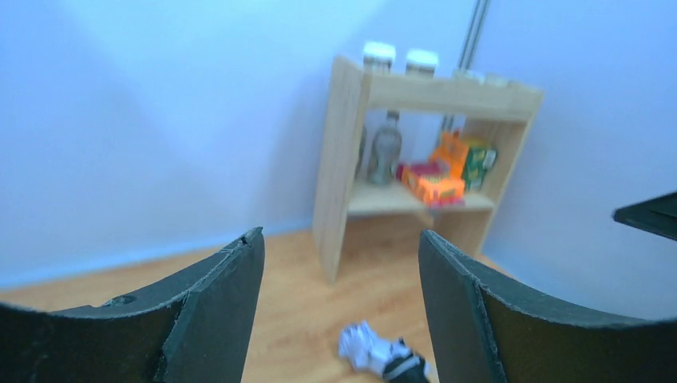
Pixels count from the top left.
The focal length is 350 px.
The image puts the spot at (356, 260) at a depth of 0.900 m.
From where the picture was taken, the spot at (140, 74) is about 0.643 m away.
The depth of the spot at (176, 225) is 0.815 m.
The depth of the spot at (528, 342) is 0.062 m.
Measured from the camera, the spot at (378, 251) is 0.948 m away.
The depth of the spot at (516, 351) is 0.066 m.
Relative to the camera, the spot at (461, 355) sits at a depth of 0.095 m.
